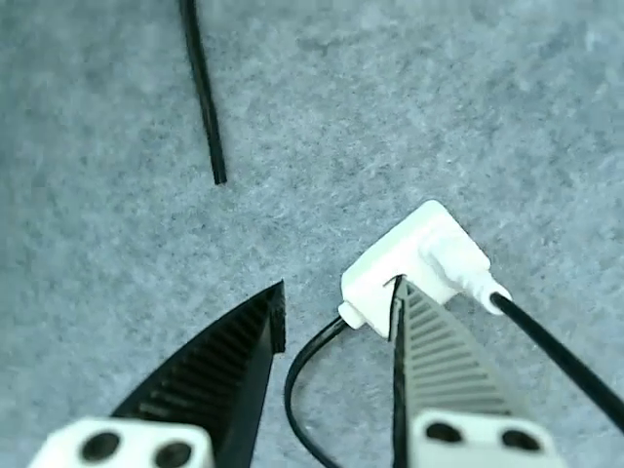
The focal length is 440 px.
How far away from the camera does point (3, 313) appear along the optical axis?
0.189 meters

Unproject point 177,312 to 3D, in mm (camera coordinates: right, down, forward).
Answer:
(-57, 33, 187)

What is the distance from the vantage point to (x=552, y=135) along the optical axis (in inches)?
6.09

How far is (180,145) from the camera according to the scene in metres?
0.157

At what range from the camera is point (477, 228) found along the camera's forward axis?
0.170 m

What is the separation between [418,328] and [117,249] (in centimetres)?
12.5

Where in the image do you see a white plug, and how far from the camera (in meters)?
[414,257], 0.160 meters

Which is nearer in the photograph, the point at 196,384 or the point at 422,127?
the point at 196,384

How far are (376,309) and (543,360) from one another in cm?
9.1

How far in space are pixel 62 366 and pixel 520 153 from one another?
212 mm

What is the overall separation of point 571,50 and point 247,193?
0.391 ft

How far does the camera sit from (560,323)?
18.9cm

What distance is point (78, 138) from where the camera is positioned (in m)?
0.157

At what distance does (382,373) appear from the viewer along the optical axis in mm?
202

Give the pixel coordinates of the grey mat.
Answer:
[468, 88]

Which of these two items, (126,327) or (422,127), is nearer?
(422,127)

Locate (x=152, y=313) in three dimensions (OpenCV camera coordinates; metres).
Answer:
(-0.068, 0.034, 0.188)

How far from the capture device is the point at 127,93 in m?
0.150

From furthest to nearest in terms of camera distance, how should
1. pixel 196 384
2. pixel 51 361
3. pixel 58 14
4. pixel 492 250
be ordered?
pixel 51 361 > pixel 492 250 > pixel 58 14 > pixel 196 384
